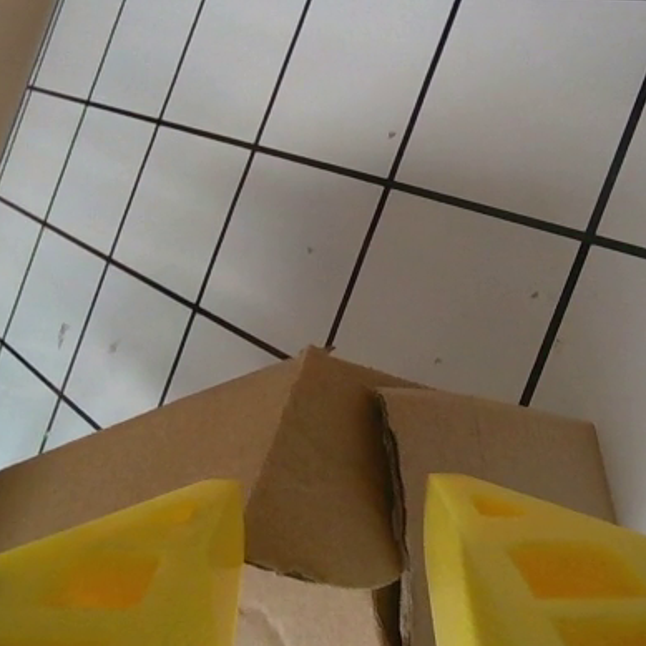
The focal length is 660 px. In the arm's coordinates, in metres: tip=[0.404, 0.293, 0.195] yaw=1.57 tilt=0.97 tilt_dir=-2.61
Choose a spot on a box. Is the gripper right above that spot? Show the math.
Box: at (318, 445)
Where the gripper would land: (632, 493)
Offset right in the picture ≈ -0.028 m
Offset up in the picture ≈ 0.011 m
Picture right, in the arm's axes = (cos(yaw), sin(yaw)) = (cos(1.57), sin(1.57)) = (0.001, 1.000)
Picture up, in the arm's axes = (-sin(yaw), cos(yaw)) = (-1.000, 0.001)
Move = offset right × picture right + offset up × picture up = -0.028 × (0.001, 1.000) + 0.011 × (-1.000, 0.001) = (-0.011, -0.028) m
Goal = tip + move = (0.404, 0.293) + (-0.011, -0.028) = (0.393, 0.265) m
Distance to move = √((-0.011)² + (-0.028)²) = 0.030 m
Lined up (within 0.02 m)? 0.030 ≥ 0.02, so no
